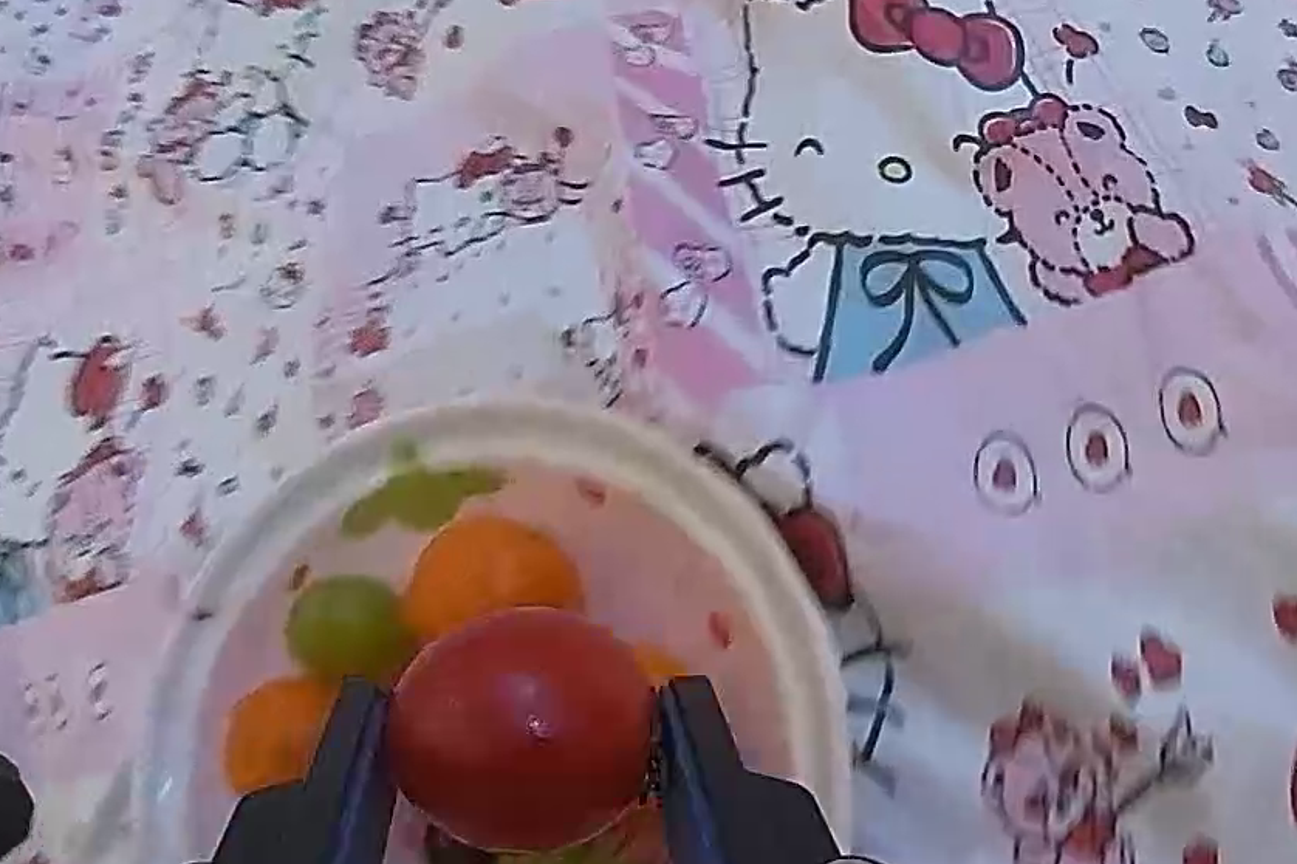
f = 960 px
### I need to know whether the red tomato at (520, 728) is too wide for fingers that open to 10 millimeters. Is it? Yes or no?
Yes.

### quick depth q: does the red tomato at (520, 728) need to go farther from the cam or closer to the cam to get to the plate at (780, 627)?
farther

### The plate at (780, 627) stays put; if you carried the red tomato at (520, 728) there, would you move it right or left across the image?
right

